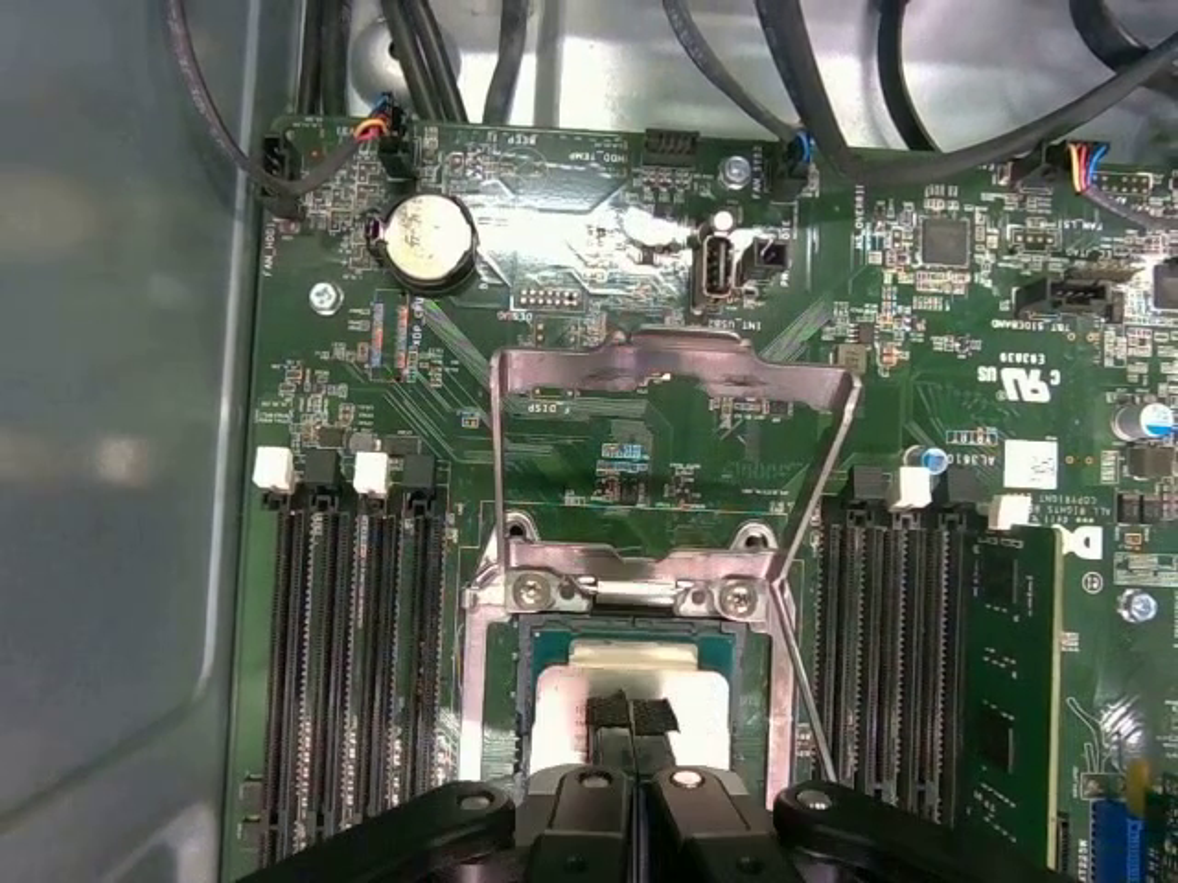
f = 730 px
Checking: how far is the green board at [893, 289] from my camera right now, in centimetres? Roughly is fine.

The green board at [893, 289] sits about 18 cm away.

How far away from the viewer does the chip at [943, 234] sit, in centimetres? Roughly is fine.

About 18 cm from the camera.

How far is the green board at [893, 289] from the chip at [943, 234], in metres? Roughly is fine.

~0.02 m

